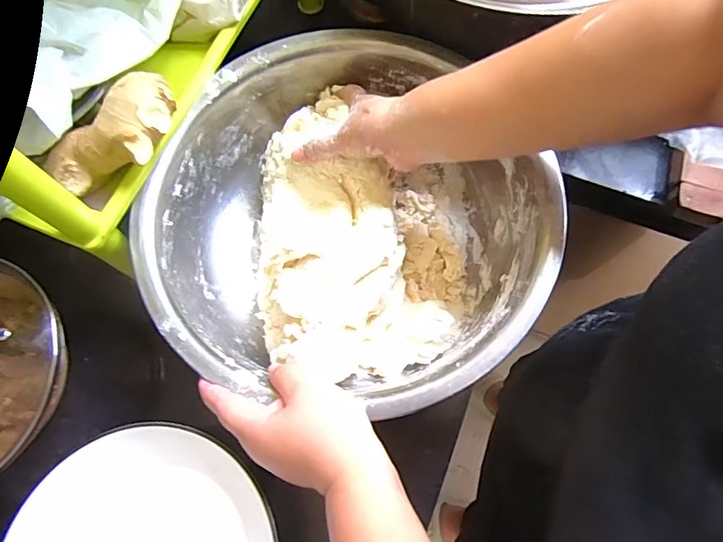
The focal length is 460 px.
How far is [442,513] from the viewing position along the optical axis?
106.1 centimetres

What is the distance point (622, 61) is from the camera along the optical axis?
0.849ft

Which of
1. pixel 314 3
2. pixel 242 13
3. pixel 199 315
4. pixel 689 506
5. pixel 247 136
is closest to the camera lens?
pixel 689 506

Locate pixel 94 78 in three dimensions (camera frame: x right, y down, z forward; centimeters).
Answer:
(-21.1, -15.2, 36.0)

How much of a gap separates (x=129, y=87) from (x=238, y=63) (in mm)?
110

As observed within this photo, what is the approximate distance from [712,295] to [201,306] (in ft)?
1.152

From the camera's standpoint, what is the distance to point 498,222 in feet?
1.430

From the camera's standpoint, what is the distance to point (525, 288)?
34.5 cm

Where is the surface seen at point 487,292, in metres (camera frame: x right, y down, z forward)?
(0.114, 0.020, 0.412)

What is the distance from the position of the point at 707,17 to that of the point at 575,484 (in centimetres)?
24.0

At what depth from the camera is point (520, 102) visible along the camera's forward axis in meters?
0.301

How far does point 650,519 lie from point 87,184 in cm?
41.3

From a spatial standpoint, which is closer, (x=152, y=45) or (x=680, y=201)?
(x=152, y=45)

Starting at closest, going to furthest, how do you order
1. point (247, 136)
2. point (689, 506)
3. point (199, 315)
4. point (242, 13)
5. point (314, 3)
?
point (689, 506) < point (199, 315) < point (242, 13) < point (247, 136) < point (314, 3)

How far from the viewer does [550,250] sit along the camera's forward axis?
0.350 metres

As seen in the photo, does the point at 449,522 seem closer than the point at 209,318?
No

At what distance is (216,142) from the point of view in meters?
0.441

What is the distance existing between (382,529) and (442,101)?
0.919ft

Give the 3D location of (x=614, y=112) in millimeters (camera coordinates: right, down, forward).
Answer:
(155, -97, 280)

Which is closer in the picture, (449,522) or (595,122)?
(595,122)

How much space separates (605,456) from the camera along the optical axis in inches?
7.72

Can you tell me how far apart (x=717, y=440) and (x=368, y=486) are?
17.4 centimetres

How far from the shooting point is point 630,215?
1.646ft
